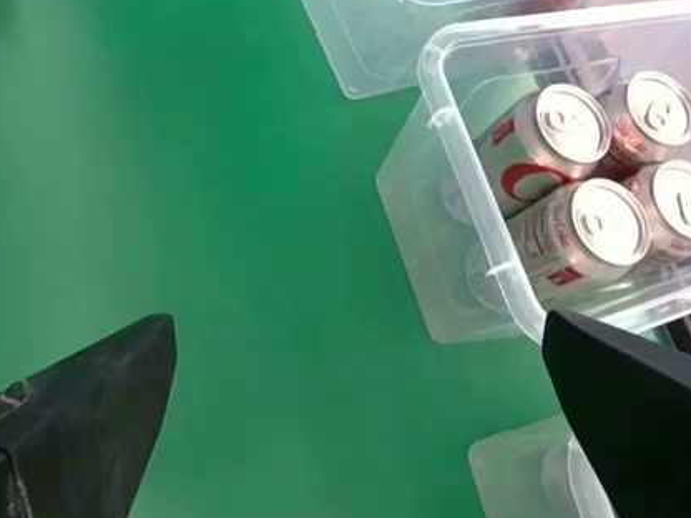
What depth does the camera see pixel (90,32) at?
It's roughly 15.6 in from the lens.
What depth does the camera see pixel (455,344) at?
It's roughly 16.1 in from the lens.
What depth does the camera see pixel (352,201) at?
It's roughly 16.4 in from the lens.
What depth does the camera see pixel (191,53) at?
It's roughly 16.3 in from the lens.
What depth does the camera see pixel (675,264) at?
It's roughly 14.2 in from the lens.
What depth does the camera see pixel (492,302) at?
It's roughly 12.4 in from the lens.
